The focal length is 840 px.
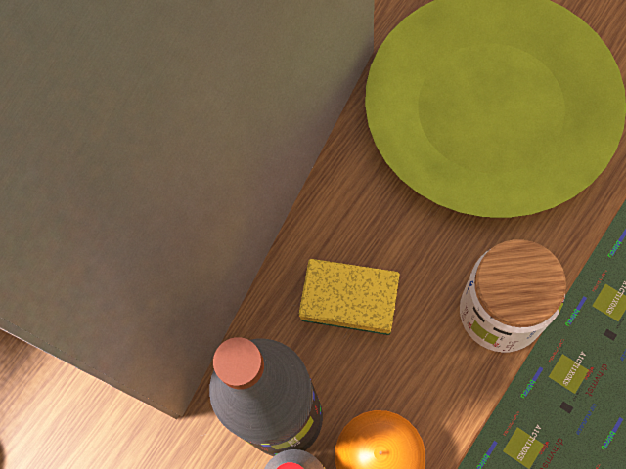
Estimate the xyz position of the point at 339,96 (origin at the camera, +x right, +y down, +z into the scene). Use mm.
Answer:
(28, -143, 868)

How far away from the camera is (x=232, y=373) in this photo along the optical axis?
20.36 inches

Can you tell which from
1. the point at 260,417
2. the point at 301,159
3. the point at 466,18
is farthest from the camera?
the point at 466,18

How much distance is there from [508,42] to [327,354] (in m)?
0.392

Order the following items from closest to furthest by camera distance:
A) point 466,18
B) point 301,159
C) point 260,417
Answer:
point 260,417 → point 301,159 → point 466,18

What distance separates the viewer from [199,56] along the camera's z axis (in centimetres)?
49.9

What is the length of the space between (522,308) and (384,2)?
411 mm

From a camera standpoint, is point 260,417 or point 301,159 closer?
point 260,417

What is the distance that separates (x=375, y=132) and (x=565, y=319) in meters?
0.942

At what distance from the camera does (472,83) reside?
0.901 meters

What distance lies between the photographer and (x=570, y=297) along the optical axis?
65.83 inches

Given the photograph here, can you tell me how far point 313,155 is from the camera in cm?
86.8

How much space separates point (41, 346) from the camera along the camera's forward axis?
471mm

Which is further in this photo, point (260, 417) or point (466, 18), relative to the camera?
point (466, 18)

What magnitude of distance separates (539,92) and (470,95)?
72 millimetres

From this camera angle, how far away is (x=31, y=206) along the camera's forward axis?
392mm

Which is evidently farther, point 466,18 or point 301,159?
point 466,18

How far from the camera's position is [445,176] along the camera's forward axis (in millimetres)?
862

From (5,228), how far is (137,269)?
0.172 meters

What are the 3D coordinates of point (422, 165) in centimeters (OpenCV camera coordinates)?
(11.2, -7.1, 86.5)

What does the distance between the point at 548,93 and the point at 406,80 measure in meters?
0.150

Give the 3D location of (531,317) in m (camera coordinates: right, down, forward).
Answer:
(0.183, 0.069, 0.707)

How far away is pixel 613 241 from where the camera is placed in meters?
1.703
